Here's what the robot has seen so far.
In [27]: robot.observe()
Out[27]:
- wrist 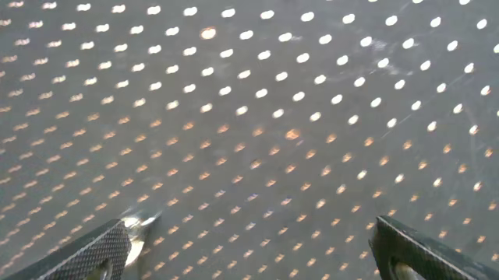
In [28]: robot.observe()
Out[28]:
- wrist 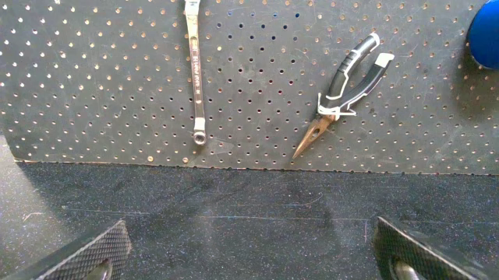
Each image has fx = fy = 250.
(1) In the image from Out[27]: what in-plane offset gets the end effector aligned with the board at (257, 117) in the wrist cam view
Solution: 7 mm right / 6 mm up
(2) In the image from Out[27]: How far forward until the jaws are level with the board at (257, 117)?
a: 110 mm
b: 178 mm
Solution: a: 110 mm
